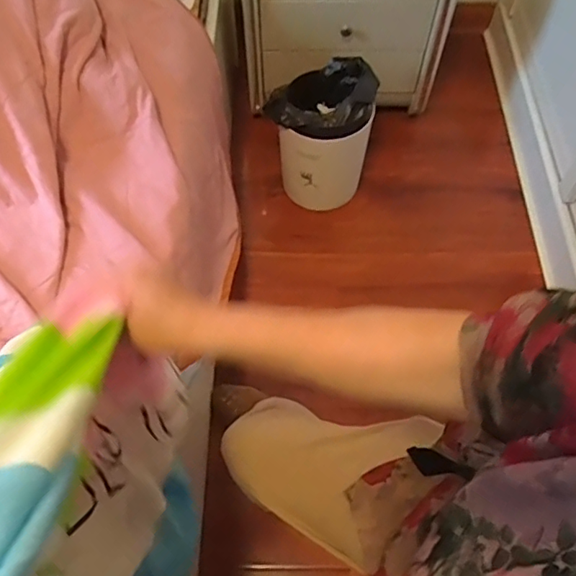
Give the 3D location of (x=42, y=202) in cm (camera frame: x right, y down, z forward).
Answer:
(-38.2, -13.2, 84.2)

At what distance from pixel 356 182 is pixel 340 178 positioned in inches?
2.93

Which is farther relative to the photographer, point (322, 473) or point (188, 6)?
point (188, 6)

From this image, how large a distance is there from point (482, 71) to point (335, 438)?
1661 millimetres

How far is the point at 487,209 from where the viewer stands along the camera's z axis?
1542 millimetres

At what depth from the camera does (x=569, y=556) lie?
0.234 meters

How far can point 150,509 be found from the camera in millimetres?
589

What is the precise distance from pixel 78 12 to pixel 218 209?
0.414m

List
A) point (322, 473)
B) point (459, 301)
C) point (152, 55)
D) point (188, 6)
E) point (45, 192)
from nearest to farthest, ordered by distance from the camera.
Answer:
1. point (322, 473)
2. point (45, 192)
3. point (152, 55)
4. point (188, 6)
5. point (459, 301)

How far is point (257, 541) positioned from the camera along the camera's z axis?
1093 mm

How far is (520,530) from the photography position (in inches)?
10.46

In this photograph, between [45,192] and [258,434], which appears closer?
[258,434]

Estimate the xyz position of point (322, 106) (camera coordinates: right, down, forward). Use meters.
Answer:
(0.085, -0.450, 1.344)

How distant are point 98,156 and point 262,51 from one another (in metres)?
0.667

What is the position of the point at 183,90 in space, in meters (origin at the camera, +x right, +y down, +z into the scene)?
(-0.198, -0.377, 1.034)

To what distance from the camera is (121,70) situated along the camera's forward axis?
93.8cm

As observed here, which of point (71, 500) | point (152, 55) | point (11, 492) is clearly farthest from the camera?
point (152, 55)

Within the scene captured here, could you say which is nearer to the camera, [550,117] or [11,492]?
[11,492]

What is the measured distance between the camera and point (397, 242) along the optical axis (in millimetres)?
1352

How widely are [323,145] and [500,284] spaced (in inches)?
21.15

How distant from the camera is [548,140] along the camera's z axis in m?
1.433

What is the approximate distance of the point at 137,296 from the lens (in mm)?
415

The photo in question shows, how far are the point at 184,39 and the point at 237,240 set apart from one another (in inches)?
16.00
